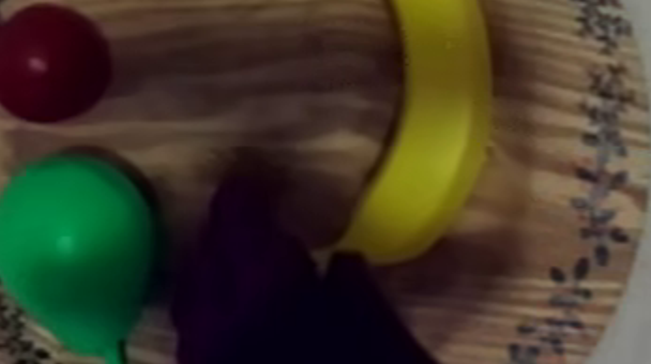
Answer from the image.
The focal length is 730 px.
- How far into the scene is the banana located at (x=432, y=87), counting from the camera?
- Maybe 245 millimeters.
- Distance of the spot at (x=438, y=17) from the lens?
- 243 millimeters.
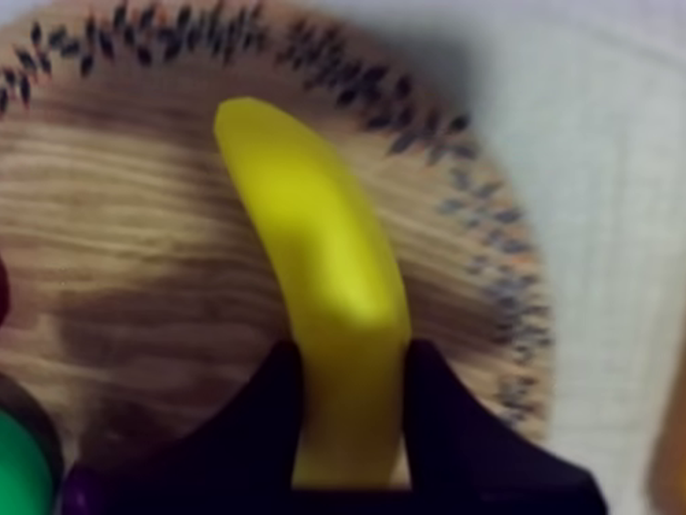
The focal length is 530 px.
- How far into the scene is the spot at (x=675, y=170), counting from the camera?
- Maybe 195 millimeters.
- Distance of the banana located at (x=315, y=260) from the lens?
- 130 millimeters.
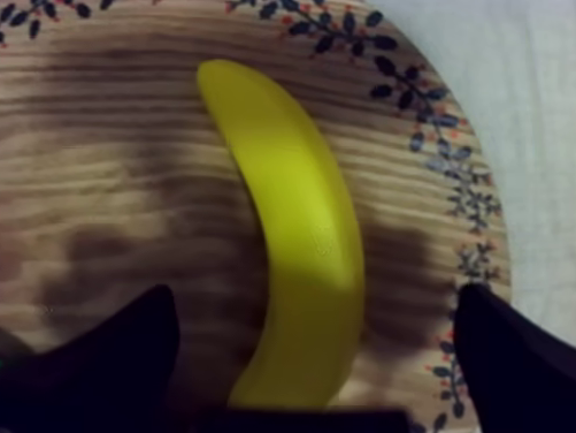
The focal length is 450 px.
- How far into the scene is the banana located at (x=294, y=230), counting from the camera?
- Maybe 132 millimeters.
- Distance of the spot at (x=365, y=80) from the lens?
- 153 millimeters.
